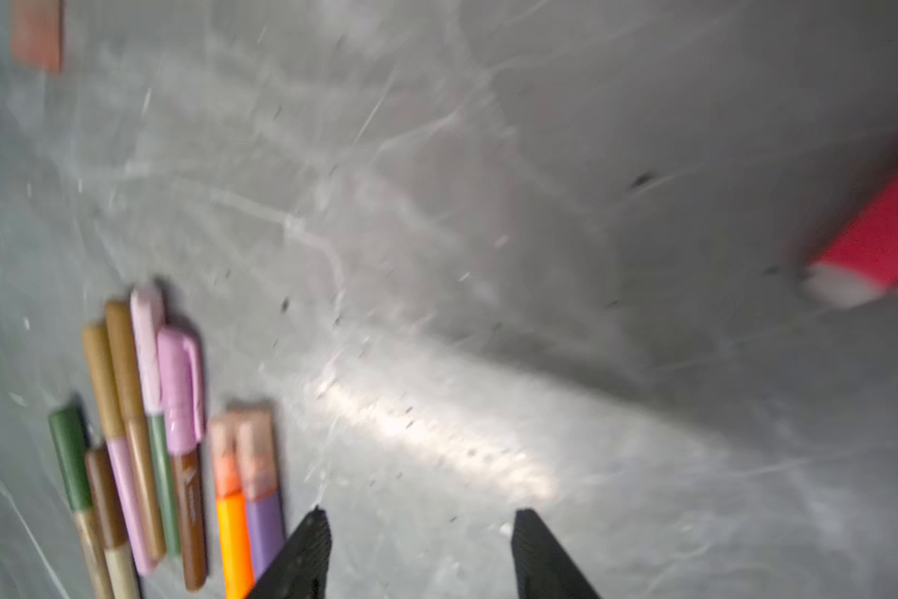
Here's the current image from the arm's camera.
up/down move to align with the orange pen seen at (x=231, y=547) (tool frame): Down: 3.5 inches
lateral move to align with the purple pen seen at (x=263, y=530): Left: 2.8 inches
the orange pen seen at (x=231, y=547) left/right of gripper: Left
